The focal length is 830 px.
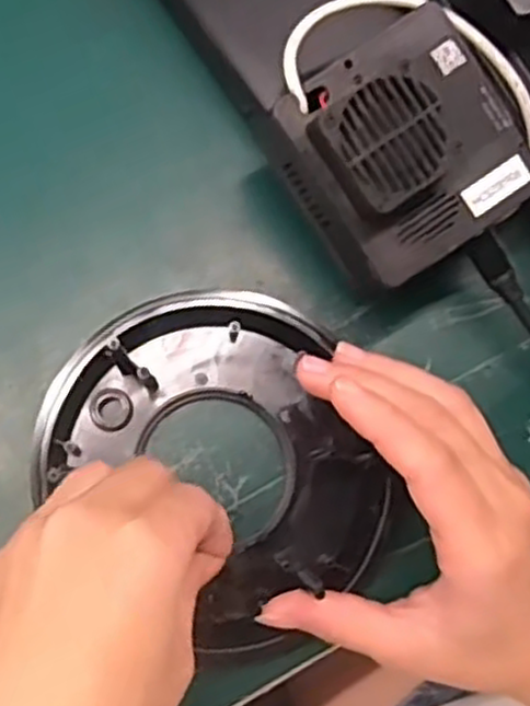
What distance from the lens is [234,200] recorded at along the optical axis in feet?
1.129

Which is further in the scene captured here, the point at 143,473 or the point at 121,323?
the point at 121,323

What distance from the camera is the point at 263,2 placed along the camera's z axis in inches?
12.84

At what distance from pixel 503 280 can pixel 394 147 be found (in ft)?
0.248

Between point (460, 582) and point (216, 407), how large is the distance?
0.368 feet

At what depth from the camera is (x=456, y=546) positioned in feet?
0.857

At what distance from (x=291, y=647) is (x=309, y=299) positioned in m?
0.132

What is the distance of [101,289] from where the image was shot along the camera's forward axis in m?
0.335

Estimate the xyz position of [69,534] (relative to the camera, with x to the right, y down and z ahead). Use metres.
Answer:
(-0.055, 0.051, 0.228)

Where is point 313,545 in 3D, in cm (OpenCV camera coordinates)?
(1.8, 7.3, 31.5)

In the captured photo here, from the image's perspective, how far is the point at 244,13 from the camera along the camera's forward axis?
32.6cm

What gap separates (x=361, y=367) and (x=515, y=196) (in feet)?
0.267

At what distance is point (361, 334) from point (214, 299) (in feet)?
0.196

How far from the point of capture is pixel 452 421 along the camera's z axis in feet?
0.905

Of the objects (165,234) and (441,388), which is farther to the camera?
(165,234)

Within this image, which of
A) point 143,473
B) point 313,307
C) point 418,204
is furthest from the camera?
point 313,307

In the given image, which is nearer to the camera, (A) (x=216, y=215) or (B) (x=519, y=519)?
(B) (x=519, y=519)

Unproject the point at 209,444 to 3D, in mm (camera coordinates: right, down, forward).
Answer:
(-22, 36, 321)

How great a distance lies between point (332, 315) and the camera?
33.0 cm

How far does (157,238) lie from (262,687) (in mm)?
180

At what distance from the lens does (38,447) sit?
0.980 ft

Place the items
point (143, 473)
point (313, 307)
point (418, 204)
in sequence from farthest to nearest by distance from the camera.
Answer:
1. point (313, 307)
2. point (418, 204)
3. point (143, 473)

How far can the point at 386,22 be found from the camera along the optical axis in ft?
0.970
